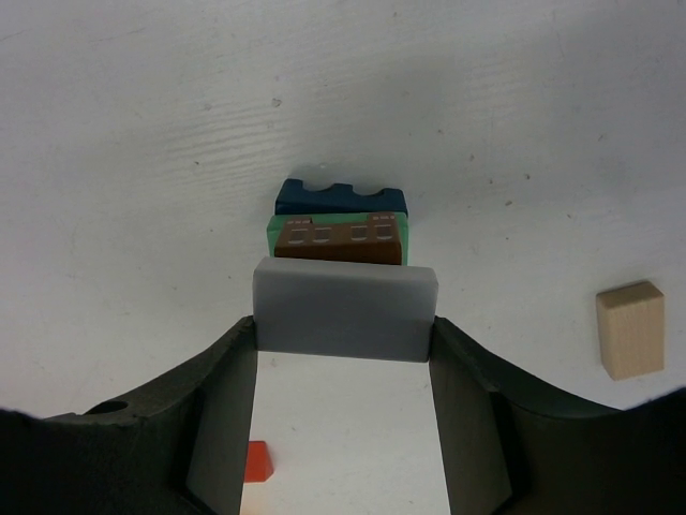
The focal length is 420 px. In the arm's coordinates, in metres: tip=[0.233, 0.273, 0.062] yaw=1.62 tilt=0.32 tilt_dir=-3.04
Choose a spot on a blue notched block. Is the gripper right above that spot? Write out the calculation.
Blue notched block: pixel (337, 199)
Where the gripper would land: (347, 314)
Gap right in the picture ~ -0.007 m
Gap up in the picture ~ 0.019 m
Picture right, in the arm's axes = (cos(yaw), sin(yaw)) = (cos(1.62), sin(1.62)) = (-0.049, 0.999)
Picture up, in the arm's axes = (-sin(yaw), cos(yaw)) = (-0.999, -0.049)
Move = gap right * picture right + gap up * picture up = -0.007 * (-0.049, 0.999) + 0.019 * (-0.999, -0.049) = (-0.019, -0.008) m
New position = tip + move = (0.233, 0.273) + (-0.019, -0.008) = (0.214, 0.265) m
Distance to move = sqrt((-0.019)**2 + (-0.008)**2) = 0.021 m
Lined up (within 0.02 m)? 0.021 >= 0.02, so no
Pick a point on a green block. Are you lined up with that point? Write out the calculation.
Green block: pixel (277, 220)
Where the gripper would land: (347, 314)
Gap right in the picture ~ -0.031 m
Gap up in the picture ~ 0.017 m
Picture right, in the arm's axes = (cos(yaw), sin(yaw)) = (cos(1.62), sin(1.62)) = (-0.049, 0.999)
Picture up, in the arm's axes = (-sin(yaw), cos(yaw)) = (-0.999, -0.049)
Move = gap right * picture right + gap up * picture up = -0.031 * (-0.049, 0.999) + 0.017 * (-0.999, -0.049) = (-0.015, -0.032) m
New position = tip + move = (0.233, 0.273) + (-0.015, -0.032) = (0.218, 0.241) m
Distance to move = sqrt((-0.015)**2 + (-0.032)**2) = 0.035 m
Lined up (within 0.02 m)? 0.035 >= 0.02, so no
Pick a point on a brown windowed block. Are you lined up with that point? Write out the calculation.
Brown windowed block: pixel (370, 240)
Where the gripper would land: (347, 314)
Gap right in the picture ~ 0.008 m
Gap up in the picture ~ 0.020 m
Picture right, in the arm's axes = (cos(yaw), sin(yaw)) = (cos(1.62), sin(1.62)) = (-0.049, 0.999)
Picture up, in the arm's axes = (-sin(yaw), cos(yaw)) = (-0.999, -0.049)
Move = gap right * picture right + gap up * picture up = 0.008 * (-0.049, 0.999) + 0.020 * (-0.999, -0.049) = (-0.020, 0.007) m
New position = tip + move = (0.233, 0.273) + (-0.020, 0.007) = (0.213, 0.280) m
Distance to move = sqrt((-0.020)**2 + 0.007**2) = 0.021 m
Lined up (within 0.02 m)? 0.021 >= 0.02, so no
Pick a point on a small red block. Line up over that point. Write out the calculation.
Small red block: pixel (258, 467)
Where the gripper would land: (347, 314)
Gap right in the picture ~ -0.069 m
Gap up in the picture ~ -0.194 m
Picture right, in the arm's axes = (cos(yaw), sin(yaw)) = (cos(1.62), sin(1.62)) = (-0.049, 0.999)
Picture up, in the arm's axes = (-sin(yaw), cos(yaw)) = (-0.999, -0.049)
Move = gap right * picture right + gap up * picture up = -0.069 * (-0.049, 0.999) + (-0.194) * (-0.999, -0.049) = (0.197, -0.059) m
New position = tip + move = (0.233, 0.273) + (0.197, -0.059) = (0.430, 0.214) m
Distance to move = sqrt(0.197**2 + (-0.059)**2) = 0.206 m
Lined up before the move (within 0.02 m)? 0.206 >= 0.02, so no
